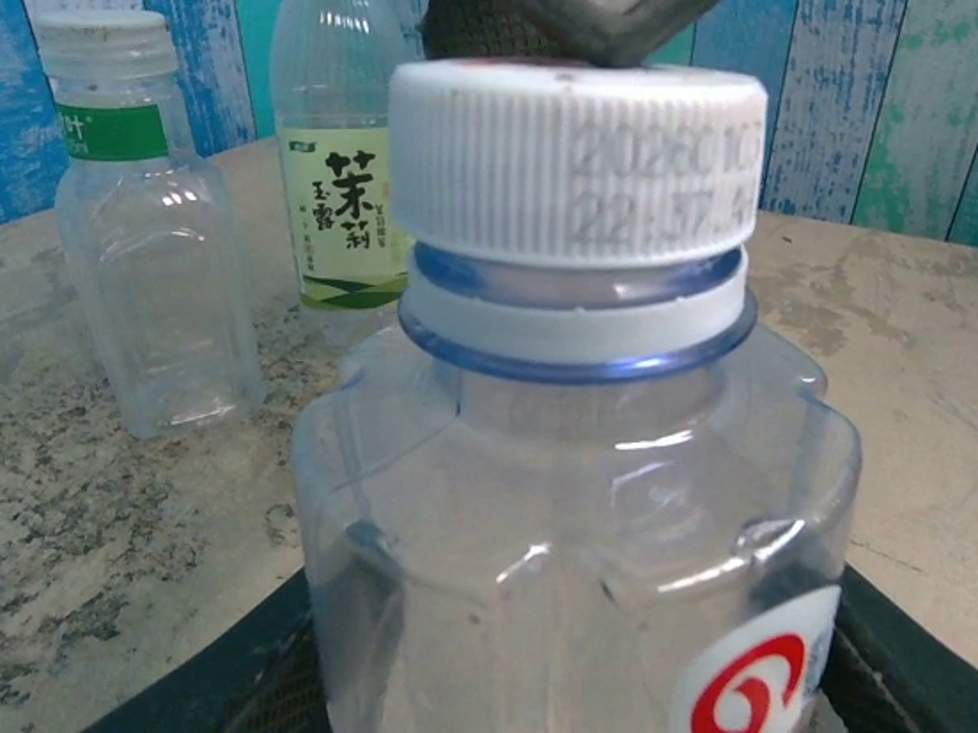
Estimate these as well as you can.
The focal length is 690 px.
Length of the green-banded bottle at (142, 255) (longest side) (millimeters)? 162
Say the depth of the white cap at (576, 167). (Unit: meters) 0.055
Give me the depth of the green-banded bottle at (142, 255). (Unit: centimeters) 25.2
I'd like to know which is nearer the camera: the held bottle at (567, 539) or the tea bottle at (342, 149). held bottle
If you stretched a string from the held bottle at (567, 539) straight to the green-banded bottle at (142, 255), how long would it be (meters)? 0.256
